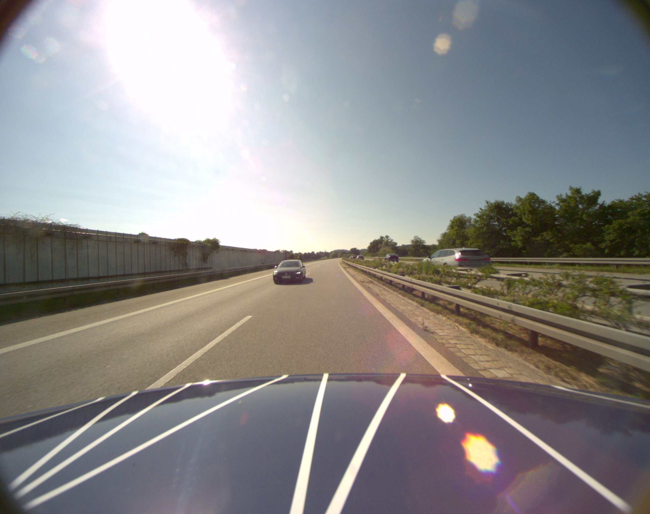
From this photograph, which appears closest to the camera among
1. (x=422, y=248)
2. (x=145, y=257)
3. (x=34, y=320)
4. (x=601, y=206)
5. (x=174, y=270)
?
(x=34, y=320)

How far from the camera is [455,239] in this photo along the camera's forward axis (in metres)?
57.2

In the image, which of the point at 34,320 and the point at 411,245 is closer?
the point at 34,320

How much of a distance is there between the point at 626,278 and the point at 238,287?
63.2ft

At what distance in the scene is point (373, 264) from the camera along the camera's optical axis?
18.7 m

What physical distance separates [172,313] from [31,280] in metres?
6.06

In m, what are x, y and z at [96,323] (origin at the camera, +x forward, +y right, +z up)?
(6.32, -6.36, -1.76)

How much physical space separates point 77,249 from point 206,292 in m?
5.45

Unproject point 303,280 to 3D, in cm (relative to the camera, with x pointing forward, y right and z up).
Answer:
(1642, -161, -153)

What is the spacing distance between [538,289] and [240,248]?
28.3 m

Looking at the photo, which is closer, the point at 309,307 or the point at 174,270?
the point at 309,307

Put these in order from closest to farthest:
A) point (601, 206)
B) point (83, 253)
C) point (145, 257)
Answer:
point (83, 253) < point (145, 257) < point (601, 206)

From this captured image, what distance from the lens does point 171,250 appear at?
1575 centimetres

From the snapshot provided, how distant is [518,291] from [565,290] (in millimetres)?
4489

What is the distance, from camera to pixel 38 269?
8506 mm

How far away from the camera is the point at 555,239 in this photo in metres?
35.7

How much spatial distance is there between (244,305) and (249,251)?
24.8m

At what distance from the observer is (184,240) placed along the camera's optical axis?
17317 millimetres

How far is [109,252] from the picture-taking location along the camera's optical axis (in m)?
11.4

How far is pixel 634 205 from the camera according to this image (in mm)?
30141

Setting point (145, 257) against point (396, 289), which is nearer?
point (396, 289)

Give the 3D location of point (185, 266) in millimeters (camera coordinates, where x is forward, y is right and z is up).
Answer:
(17343, -10729, -537)

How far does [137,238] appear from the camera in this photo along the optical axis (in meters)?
13.1
